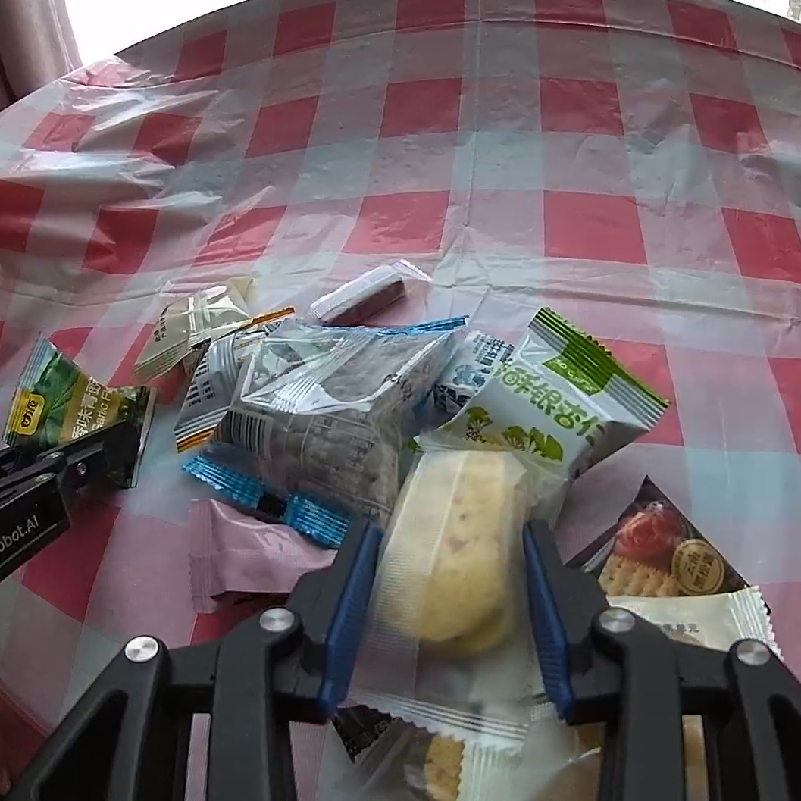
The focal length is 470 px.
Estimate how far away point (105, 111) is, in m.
0.271
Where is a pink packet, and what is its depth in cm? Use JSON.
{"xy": [245, 555], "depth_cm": 12.6}
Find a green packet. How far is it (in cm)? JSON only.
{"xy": [561, 402], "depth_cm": 14.8}
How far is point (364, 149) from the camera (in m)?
0.285
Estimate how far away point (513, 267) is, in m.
0.230
